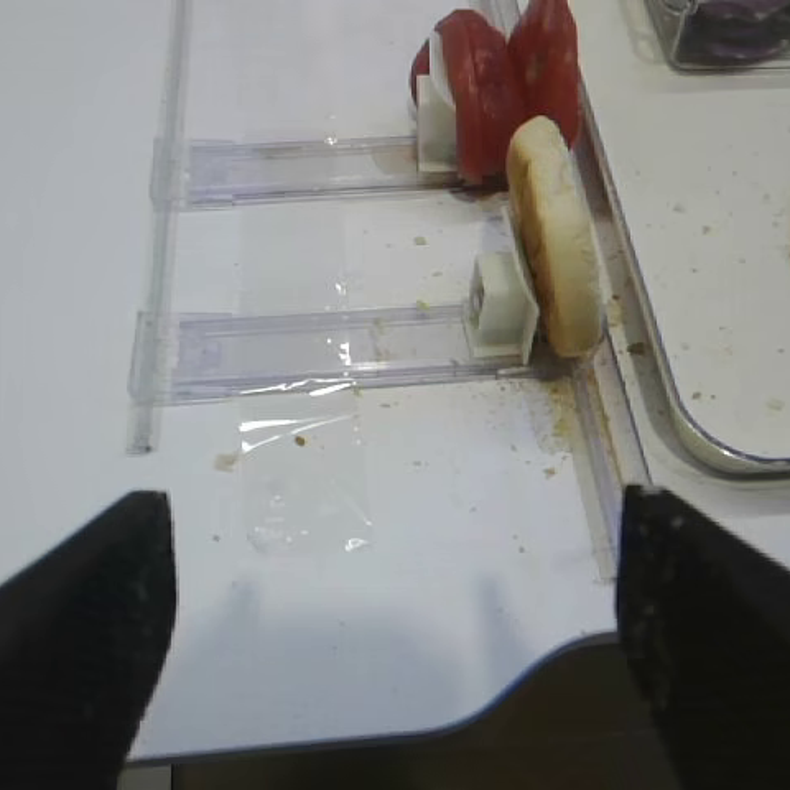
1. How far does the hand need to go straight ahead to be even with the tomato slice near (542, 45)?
Approx. 26.5 centimetres
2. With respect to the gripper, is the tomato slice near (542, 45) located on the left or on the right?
Right
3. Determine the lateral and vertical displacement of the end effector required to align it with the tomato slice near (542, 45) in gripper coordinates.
Right 6.5 centimetres, then up 6.8 centimetres
